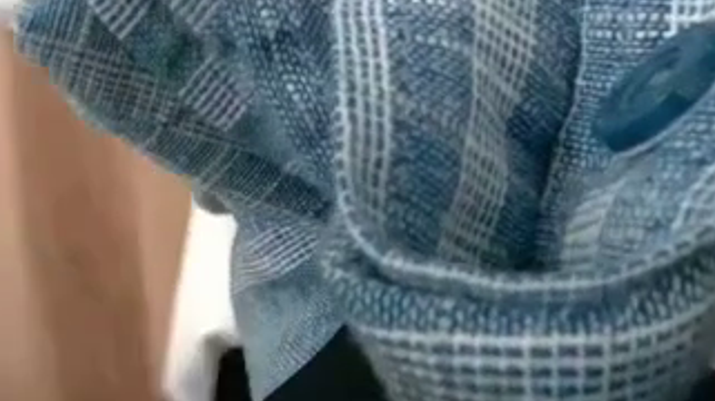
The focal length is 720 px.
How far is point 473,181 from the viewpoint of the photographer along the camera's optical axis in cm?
7.6

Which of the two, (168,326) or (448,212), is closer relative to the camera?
(448,212)

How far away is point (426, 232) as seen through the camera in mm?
73

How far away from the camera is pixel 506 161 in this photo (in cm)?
7.8

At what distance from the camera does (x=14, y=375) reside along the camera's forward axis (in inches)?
11.47

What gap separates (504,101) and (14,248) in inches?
10.31

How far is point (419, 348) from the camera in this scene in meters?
0.063

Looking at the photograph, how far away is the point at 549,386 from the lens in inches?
2.40

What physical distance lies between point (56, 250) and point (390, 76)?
0.254 meters

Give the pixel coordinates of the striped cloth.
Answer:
(522, 382)

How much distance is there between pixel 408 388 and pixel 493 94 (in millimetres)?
33

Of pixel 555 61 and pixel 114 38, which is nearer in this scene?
pixel 555 61

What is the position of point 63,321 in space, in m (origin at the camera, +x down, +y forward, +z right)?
(0.047, 0.294, -0.114)

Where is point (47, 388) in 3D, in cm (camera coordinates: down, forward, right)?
(7.2, 29.3, -11.9)

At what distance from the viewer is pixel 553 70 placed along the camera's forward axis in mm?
81

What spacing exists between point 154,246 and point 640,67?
0.249 meters

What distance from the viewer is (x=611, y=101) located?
79mm

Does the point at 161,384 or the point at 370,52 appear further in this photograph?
the point at 161,384
